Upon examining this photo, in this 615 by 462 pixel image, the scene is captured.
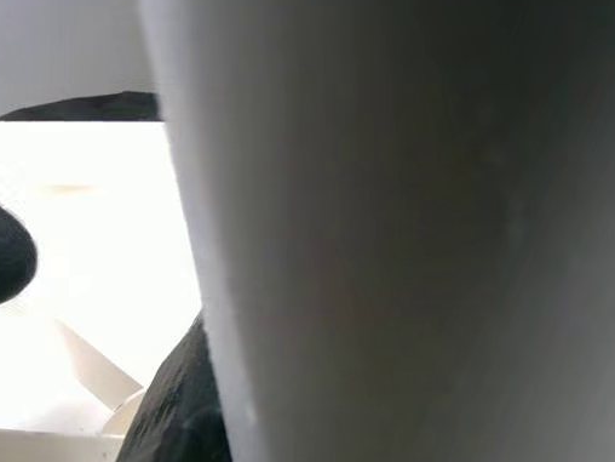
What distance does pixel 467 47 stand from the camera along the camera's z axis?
0.127 ft

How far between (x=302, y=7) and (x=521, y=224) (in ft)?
0.092

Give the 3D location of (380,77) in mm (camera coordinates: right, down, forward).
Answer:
(6, -13, 41)

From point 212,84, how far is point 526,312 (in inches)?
1.54

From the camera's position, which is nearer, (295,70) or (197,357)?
(295,70)

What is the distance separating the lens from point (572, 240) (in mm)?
46

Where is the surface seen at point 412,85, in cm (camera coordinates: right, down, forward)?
(0.9, -1.2, 4.1)

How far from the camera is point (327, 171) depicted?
0.148ft

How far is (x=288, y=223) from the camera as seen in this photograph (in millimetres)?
49

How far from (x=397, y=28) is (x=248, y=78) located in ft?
0.047

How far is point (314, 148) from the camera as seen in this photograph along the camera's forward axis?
45 mm

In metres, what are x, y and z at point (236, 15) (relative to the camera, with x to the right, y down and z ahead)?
(-0.006, -0.019, 0.044)

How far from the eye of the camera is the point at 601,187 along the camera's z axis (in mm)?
44

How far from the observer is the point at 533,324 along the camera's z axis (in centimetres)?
5.0

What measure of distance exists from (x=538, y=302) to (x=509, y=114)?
2.0 centimetres

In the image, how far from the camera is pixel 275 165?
47 millimetres

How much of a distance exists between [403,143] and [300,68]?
0.011 metres

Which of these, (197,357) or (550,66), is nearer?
(550,66)

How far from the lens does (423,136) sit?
0.042 m
